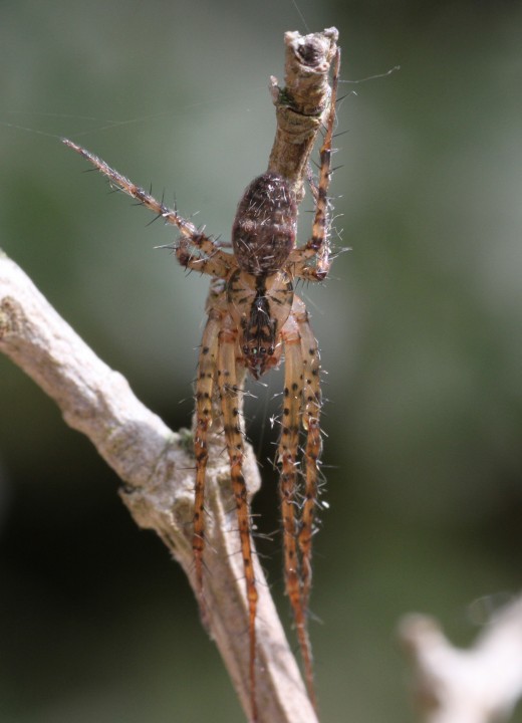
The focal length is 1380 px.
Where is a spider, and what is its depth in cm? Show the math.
Position in the image: (259, 347)
Opposite edges: (254, 719), (334, 56)
Apparent size = √((334 - 254)² + (719 - 56)²) = 668 px
Physical size ≈ 1.9 cm
Distance from the camera = focal length · physical size / apparent size = 1380 · 1.9 / 668 = 3.9 cm
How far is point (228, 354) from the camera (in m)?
0.040
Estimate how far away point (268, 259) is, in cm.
3.9
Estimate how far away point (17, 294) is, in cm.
3.6
